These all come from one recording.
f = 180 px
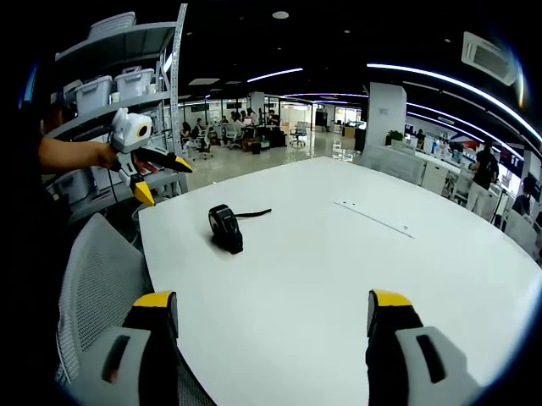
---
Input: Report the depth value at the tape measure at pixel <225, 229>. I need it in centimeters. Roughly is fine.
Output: 36
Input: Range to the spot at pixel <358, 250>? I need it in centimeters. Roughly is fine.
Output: 37
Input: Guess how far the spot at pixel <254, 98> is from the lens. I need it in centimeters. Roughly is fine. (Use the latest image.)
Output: 511
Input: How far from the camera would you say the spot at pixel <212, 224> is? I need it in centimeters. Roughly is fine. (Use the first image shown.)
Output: 39
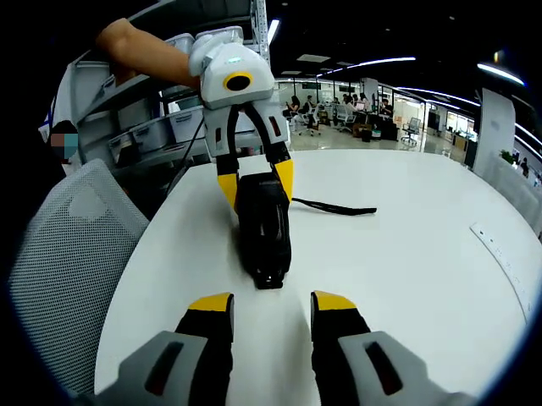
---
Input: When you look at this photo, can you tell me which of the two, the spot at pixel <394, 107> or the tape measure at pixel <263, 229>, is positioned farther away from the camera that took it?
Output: spot at pixel <394, 107>
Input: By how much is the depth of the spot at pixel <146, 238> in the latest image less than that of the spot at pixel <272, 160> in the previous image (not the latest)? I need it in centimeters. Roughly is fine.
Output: 374
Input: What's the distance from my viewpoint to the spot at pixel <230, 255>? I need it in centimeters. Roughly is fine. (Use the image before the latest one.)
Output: 37
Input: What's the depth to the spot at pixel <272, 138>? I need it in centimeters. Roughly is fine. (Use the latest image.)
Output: 19
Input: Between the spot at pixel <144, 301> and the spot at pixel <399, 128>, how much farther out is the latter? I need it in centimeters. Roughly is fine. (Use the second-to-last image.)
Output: 363
